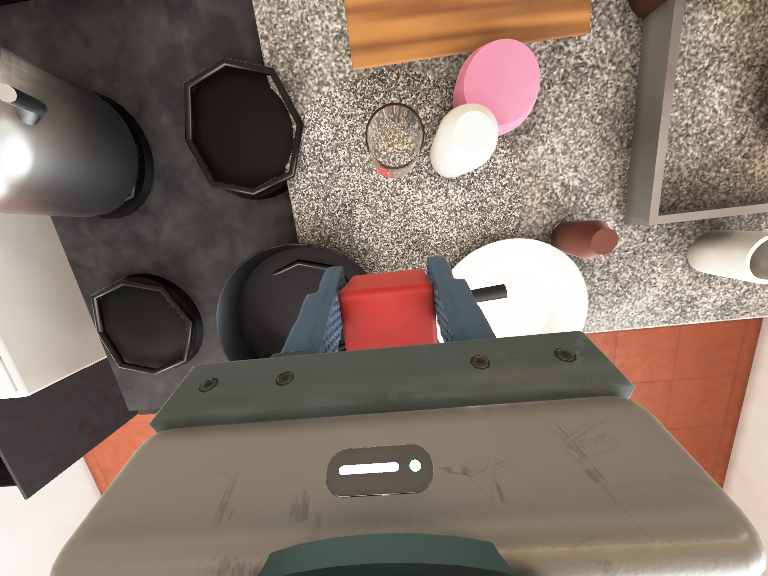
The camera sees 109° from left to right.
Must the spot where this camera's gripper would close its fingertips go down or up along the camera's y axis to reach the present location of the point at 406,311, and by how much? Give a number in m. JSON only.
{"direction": "down", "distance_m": 0.019}

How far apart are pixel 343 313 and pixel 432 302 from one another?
0.146ft

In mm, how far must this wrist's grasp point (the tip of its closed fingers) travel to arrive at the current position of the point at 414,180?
328

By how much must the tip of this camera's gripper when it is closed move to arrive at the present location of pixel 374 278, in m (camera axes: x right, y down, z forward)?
(-0.007, 0.002, -0.002)

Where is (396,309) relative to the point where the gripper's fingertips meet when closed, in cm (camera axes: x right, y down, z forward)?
(0.5, 1.8, -2.8)

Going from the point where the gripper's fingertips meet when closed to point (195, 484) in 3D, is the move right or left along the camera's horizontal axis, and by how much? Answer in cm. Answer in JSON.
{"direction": "left", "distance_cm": 3.6}

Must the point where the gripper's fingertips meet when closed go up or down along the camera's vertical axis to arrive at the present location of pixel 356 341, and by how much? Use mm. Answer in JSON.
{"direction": "down", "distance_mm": 34}

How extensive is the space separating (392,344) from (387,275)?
45 millimetres

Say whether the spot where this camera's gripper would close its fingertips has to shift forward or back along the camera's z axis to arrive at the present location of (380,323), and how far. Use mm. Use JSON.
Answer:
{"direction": "back", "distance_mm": 26}

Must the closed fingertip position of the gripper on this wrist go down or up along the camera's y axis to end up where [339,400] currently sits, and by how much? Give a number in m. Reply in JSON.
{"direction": "down", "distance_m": 0.033}

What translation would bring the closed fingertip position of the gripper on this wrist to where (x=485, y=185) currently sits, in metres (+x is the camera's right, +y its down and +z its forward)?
(0.161, -0.157, 0.278)

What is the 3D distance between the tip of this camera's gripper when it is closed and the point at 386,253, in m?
0.315

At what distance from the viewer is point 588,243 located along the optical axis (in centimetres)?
38.1

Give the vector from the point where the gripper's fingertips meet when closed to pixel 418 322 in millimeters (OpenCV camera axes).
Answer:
(16, 24, -27)

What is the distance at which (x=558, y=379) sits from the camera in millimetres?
62

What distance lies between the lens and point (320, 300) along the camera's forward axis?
5.00 inches

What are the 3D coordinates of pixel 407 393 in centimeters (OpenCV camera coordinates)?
(0.5, 2.4, 6.4)

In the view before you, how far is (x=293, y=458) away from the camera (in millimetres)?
53

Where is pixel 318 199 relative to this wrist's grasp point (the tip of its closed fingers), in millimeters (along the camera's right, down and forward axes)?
(-110, -139, 292)
